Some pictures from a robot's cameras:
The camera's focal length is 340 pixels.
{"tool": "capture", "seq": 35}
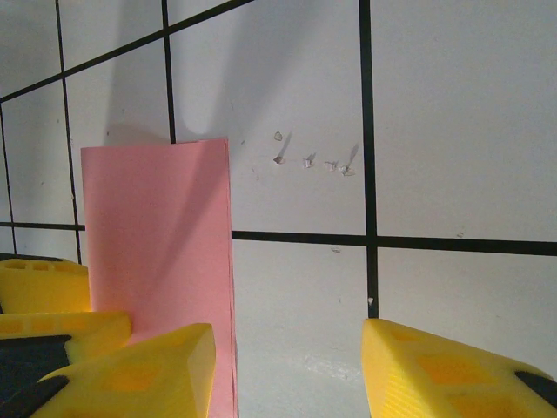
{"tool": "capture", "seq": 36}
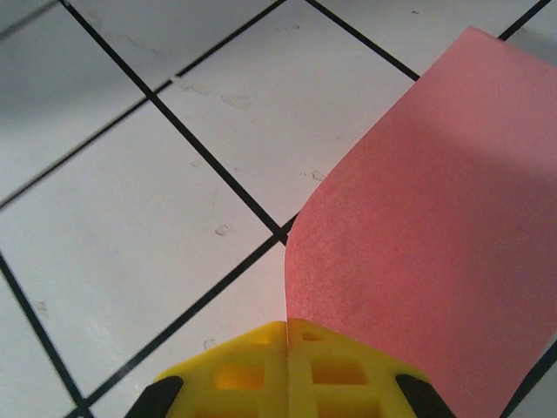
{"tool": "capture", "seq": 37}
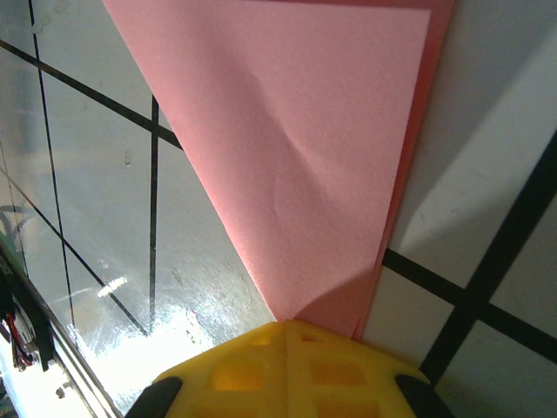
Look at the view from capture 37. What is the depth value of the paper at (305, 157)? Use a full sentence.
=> Along the camera's viewing axis, the paper at (305, 157) is 7.2 cm out.
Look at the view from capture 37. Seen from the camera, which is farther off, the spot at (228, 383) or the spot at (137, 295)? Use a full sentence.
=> In terms of distance to the camera, between the spot at (228, 383) and the spot at (137, 295) the larger belongs to the spot at (137, 295).
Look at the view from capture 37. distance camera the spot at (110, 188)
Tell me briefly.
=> The spot at (110, 188) is at a depth of 14.5 cm.
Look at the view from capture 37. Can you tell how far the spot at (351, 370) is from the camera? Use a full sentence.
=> In camera coordinates, the spot at (351, 370) has a depth of 7.0 cm.
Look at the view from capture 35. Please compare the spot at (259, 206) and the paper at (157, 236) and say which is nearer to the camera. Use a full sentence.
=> Of the spot at (259, 206) and the paper at (157, 236), nearest the camera position is the spot at (259, 206).
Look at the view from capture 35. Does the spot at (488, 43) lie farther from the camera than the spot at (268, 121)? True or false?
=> false
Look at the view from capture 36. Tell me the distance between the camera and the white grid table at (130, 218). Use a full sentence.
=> Along the camera's viewing axis, the white grid table at (130, 218) is 15.3 cm out.
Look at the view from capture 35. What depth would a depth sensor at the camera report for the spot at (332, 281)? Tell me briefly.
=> The depth of the spot at (332, 281) is 13.3 cm.
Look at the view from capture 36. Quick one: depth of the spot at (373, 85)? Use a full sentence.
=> Looking through the camera, the spot at (373, 85) is about 16.5 cm away.
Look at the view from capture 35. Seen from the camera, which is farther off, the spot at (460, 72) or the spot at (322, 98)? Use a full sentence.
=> Ranking the spot at (460, 72) and the spot at (322, 98) by depth, the farther comes out as the spot at (322, 98).
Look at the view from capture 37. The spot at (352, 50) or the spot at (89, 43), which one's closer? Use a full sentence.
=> Between the spot at (89, 43) and the spot at (352, 50), the one more in the foreground is the spot at (352, 50).
